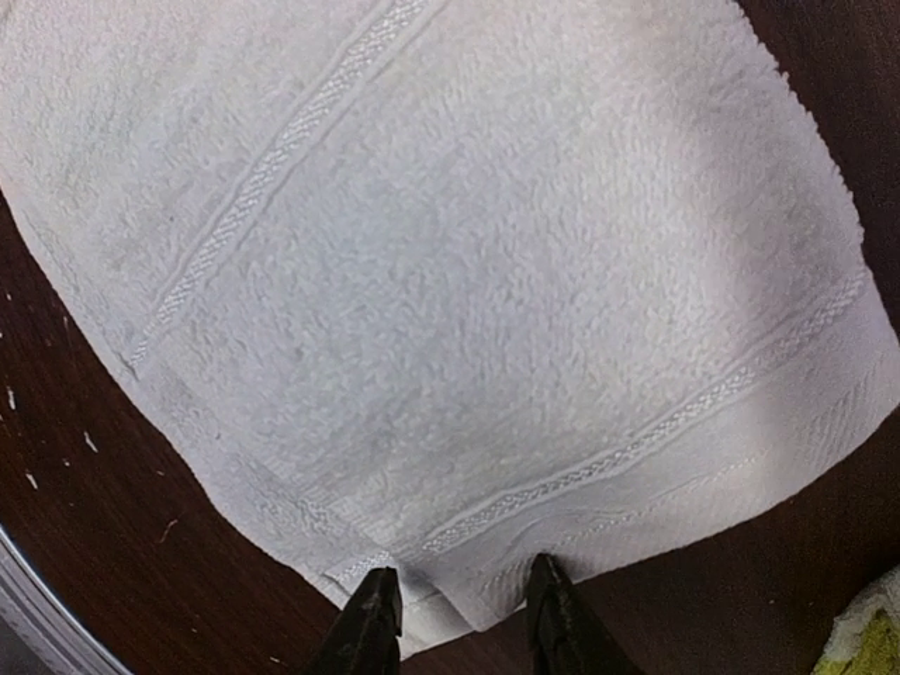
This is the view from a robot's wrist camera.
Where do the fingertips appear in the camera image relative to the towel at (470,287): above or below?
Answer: below
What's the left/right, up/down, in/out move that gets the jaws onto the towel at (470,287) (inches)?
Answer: 0.0 right; 2.5 up; 0.5 forward
